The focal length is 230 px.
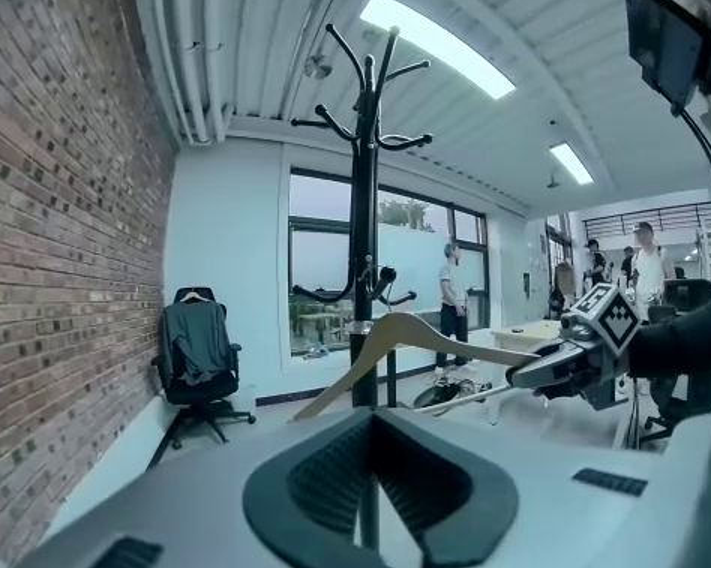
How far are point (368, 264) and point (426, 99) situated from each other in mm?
2389

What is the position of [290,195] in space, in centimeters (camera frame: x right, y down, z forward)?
(-75.4, -102.4, 252.0)

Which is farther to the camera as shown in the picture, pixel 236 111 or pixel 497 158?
pixel 497 158

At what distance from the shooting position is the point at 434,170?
9.776ft

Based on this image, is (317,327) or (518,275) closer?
(317,327)

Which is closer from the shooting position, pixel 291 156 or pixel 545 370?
pixel 545 370

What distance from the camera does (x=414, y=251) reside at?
3.203m

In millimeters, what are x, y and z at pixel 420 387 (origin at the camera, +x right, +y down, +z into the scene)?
(732, 1169, 2331)

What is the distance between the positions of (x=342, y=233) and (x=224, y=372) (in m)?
2.019

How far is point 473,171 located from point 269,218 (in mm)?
3017

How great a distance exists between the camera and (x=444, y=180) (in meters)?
3.060

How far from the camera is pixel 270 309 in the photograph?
2.119m

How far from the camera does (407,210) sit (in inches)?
125.73

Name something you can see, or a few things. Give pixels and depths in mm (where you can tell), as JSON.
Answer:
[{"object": "hanger", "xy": [402, 334]}, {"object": "coat rack", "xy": [365, 224], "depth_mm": 412}]

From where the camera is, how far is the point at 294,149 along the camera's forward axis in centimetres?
229.8

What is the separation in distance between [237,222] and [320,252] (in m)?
0.986

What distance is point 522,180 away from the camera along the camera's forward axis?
3093 mm

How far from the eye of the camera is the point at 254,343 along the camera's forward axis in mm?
2030
